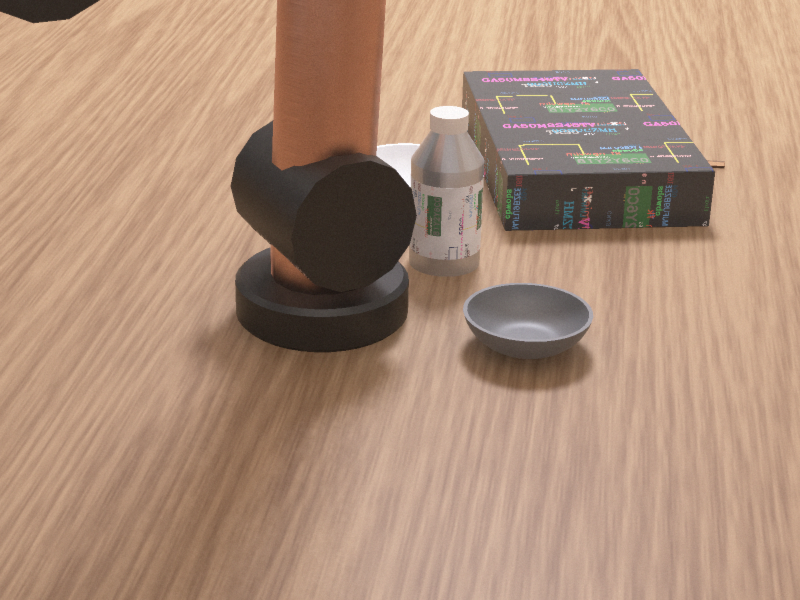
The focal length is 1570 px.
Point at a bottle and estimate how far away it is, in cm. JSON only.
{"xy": [447, 197], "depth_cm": 122.3}
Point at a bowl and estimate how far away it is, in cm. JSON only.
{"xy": [527, 319], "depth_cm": 117.5}
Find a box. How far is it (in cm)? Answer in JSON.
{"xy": [584, 151], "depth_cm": 136.5}
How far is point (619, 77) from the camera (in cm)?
155.0
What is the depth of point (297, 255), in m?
1.093
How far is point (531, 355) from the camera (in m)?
1.111
